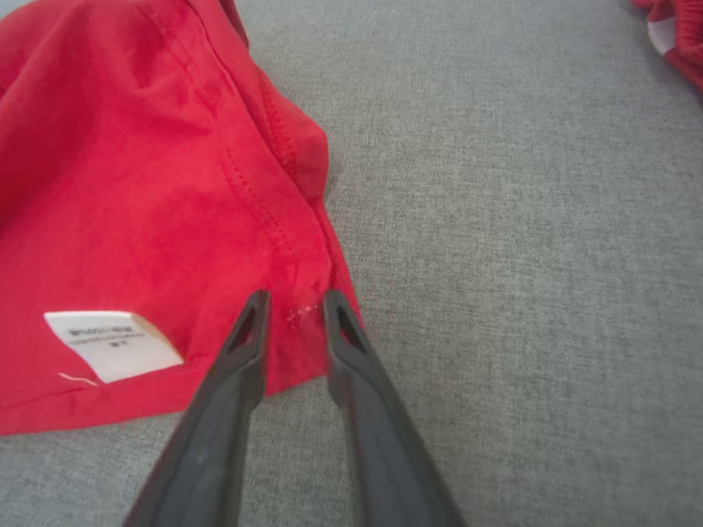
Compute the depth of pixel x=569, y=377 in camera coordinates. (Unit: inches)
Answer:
4.3 inches
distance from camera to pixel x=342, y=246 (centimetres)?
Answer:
12.4 centimetres
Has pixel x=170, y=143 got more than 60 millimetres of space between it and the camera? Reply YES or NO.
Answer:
YES
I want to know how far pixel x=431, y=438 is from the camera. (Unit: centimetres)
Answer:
10.2 centimetres
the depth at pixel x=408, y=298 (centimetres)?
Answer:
11.7 centimetres
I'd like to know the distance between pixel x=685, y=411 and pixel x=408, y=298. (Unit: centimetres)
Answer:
8.1 centimetres
